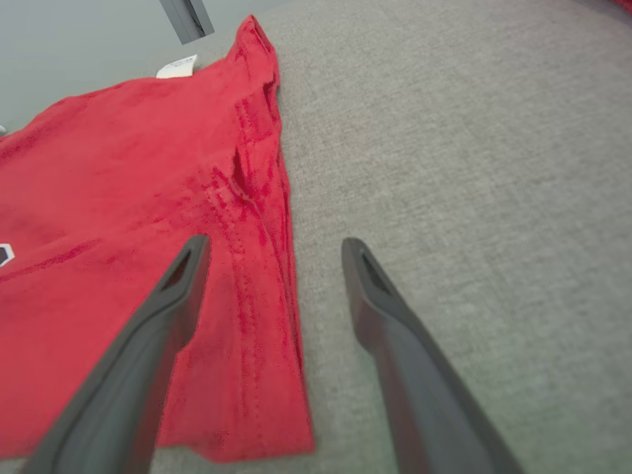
The distance between the lens and the garment at (x=78, y=224) is 159 millimetres.
Along the camera's viewing axis, the spot at pixel (x=22, y=347) is 124 millimetres out.
How much farther the spot at pixel (x=20, y=201) is than the spot at pixel (x=558, y=291) from the camera: 85 millimetres.
Relative to the camera, the spot at pixel (x=92, y=64) is deeper than the spot at pixel (x=390, y=86) by 406 millimetres.
In the real scene, the spot at pixel (x=157, y=347) and the garment at (x=78, y=224) are separated by 127 millimetres, point to point.
The distance from the camera to the spot at pixel (x=593, y=389) comes out to 85 millimetres.
